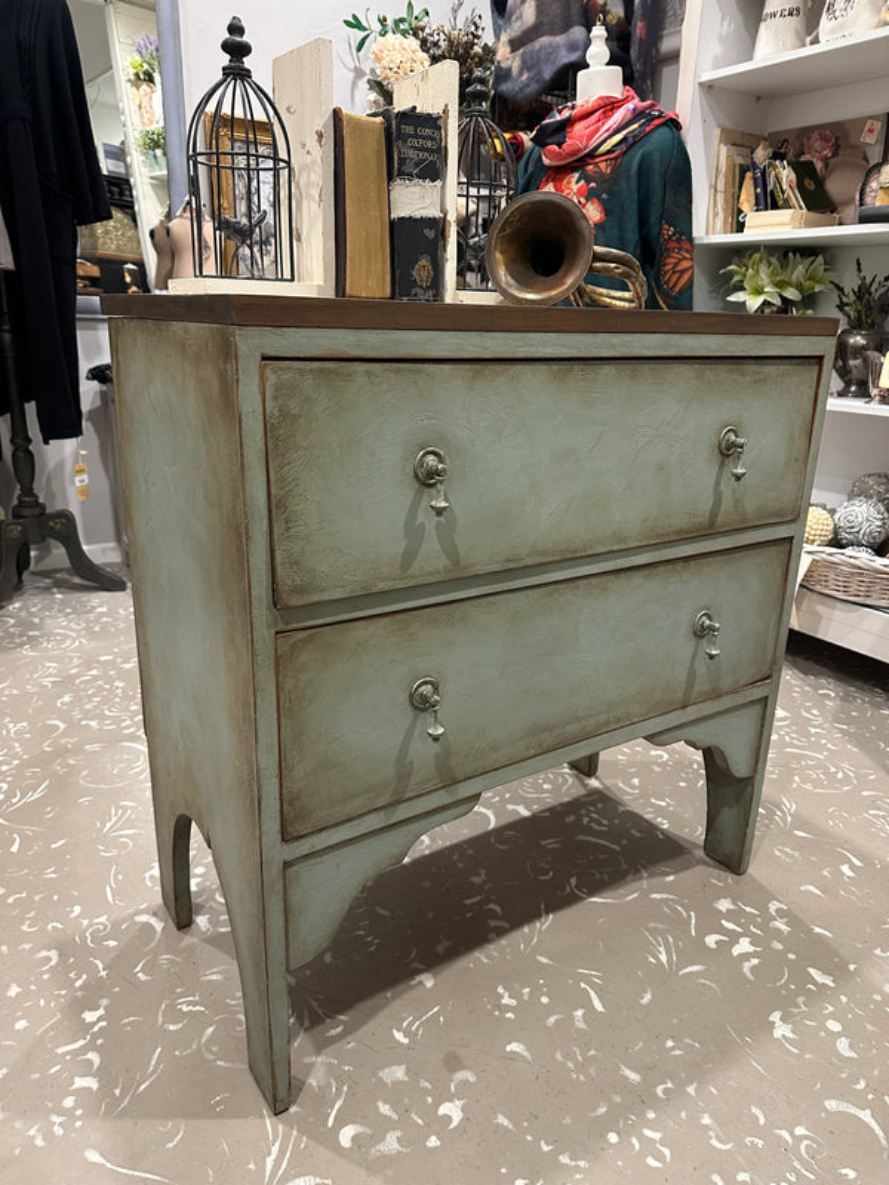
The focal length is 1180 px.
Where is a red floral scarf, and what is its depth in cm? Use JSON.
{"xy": [597, 128], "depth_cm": 199.8}
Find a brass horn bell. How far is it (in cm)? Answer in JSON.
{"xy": [556, 256], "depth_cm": 135.7}
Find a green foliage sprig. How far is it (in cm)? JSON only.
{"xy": [777, 280], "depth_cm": 240.2}
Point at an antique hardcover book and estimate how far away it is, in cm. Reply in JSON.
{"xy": [417, 203], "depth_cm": 133.7}
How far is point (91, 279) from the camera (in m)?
2.791
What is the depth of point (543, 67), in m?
2.267
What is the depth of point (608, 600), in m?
1.373
